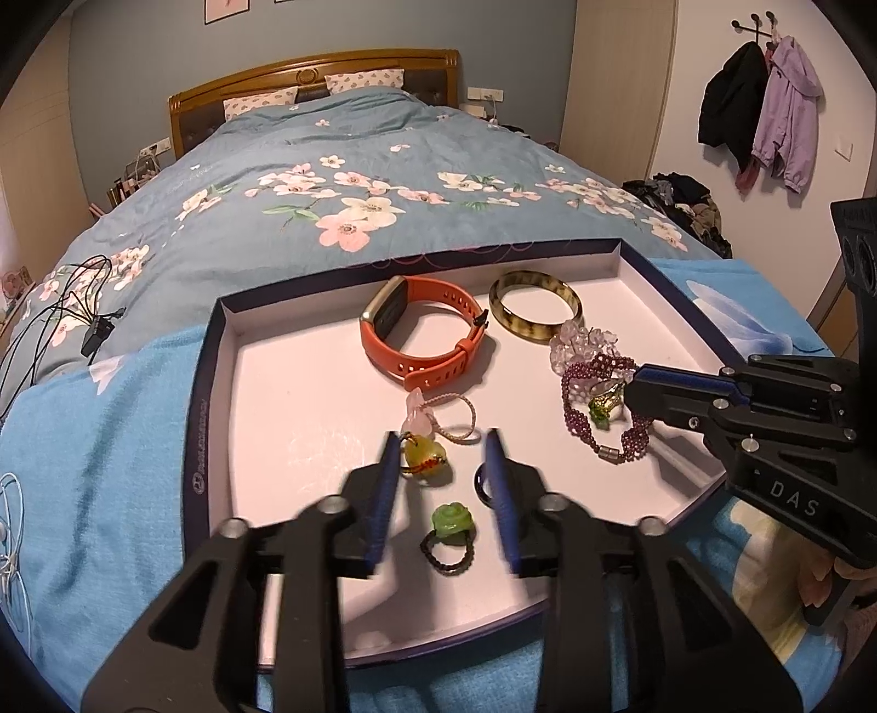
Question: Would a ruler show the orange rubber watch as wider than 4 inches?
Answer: no

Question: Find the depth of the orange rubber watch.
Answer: 6.1 inches

